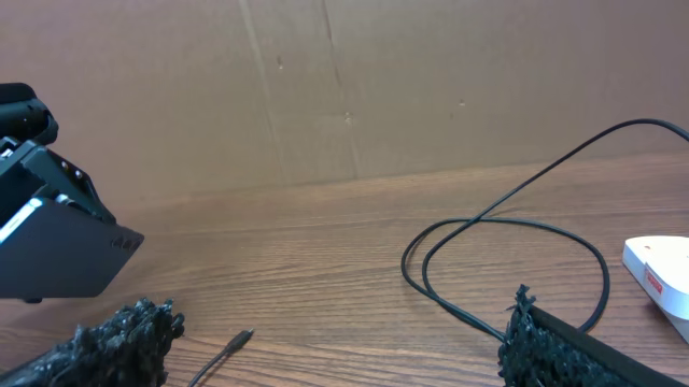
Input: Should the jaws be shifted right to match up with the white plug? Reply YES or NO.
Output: YES
